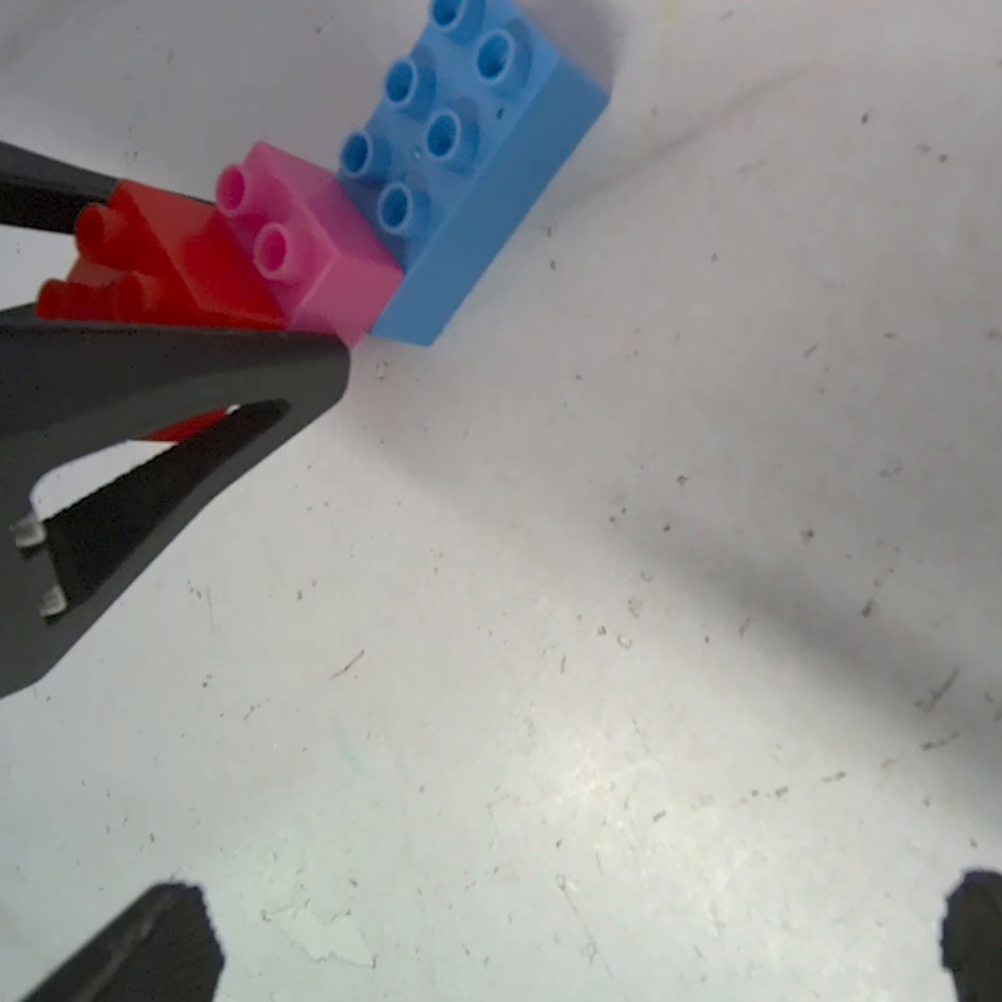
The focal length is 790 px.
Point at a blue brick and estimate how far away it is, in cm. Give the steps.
Pixel: (491, 182)
Endpoints: (373, 114), (521, 223)
Apparent span = sqrt((521 - 373)**2 + (223 - 114)**2) = 184 px
Actual span ~ 3.5 cm
Distance from the camera = focal length * actual span / apparent span = 790 * 3.5 / 184 = 15.0 cm
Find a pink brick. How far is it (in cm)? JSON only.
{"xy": [329, 269], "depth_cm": 14.2}
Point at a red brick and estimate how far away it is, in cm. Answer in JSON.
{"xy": [199, 265], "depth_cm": 13.7}
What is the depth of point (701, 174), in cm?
14.6
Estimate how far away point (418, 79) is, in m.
0.150
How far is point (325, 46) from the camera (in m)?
0.199
